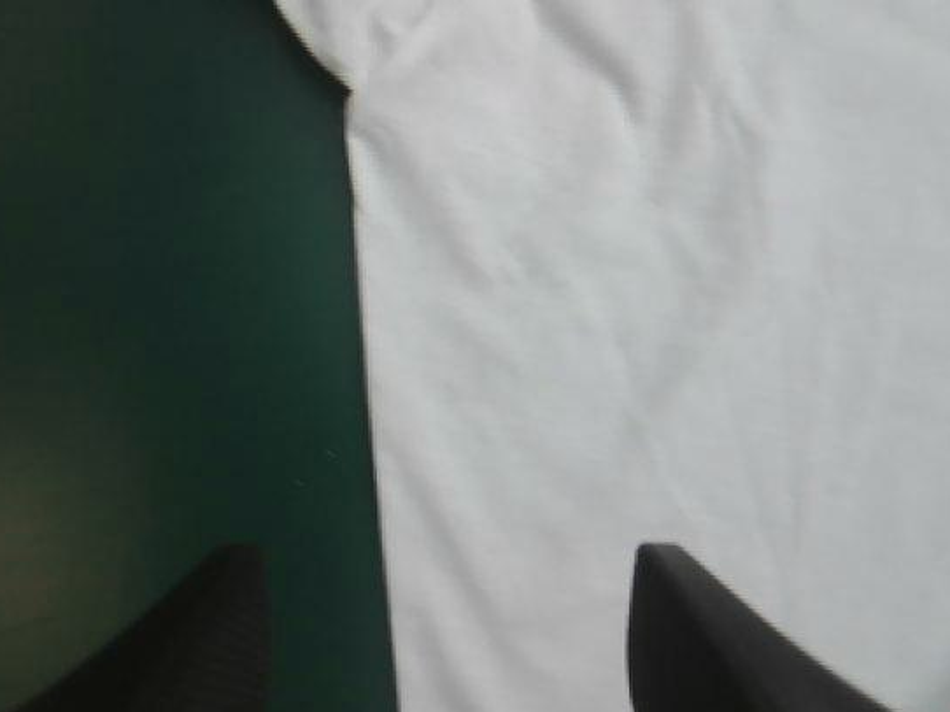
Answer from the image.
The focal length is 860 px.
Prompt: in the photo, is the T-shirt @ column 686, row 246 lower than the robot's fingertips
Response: no

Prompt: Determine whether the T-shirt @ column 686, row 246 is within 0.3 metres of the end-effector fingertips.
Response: yes

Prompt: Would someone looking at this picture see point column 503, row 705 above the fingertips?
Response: no

